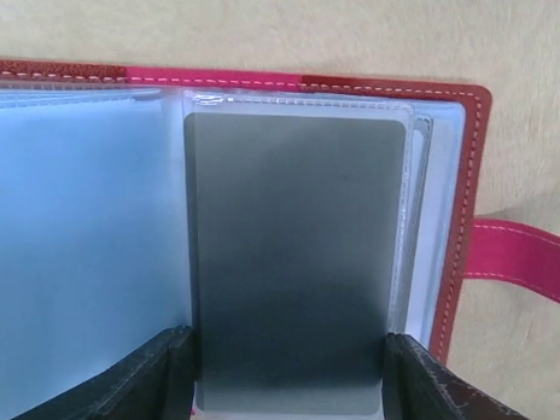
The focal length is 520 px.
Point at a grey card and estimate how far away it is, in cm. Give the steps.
Pixel: (292, 175)
Edges: (192, 263), (391, 270)
Apparent size = √((391 - 192)² + (270 - 263)²) = 199 px
True size ≈ 5.3 cm
Distance from the camera = focal length × true size / apparent size = 520 × 5.3 / 199 = 13.8 cm
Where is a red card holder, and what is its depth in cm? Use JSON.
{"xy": [499, 250], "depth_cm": 17.1}
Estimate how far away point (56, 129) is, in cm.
12.1
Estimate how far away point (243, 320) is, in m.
0.142
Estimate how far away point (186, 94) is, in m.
0.129
